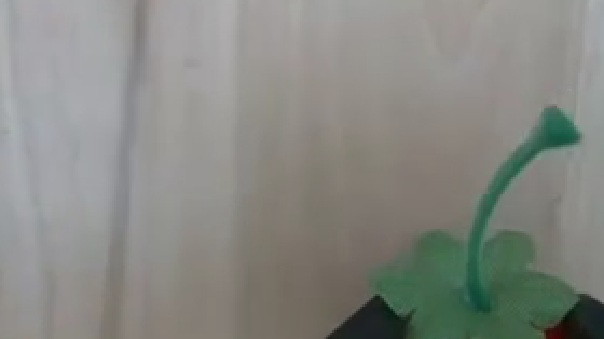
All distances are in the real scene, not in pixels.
Calculate the distance from the spot at (98, 268) to the spot at (497, 245). 0.059 m
Calculate the distance from the spot at (551, 42) to the spot at (61, 167). 0.077 m
Calculate the distance from the spot at (354, 178) to the spot at (417, 42). 0.023 m
Find the distance between the spot at (551, 42) and the camera. 0.108 m
At what distance from the camera does the spot at (417, 42) appear? 0.108 m
How much distance separates the camera from the spot at (497, 245)? 0.102 m
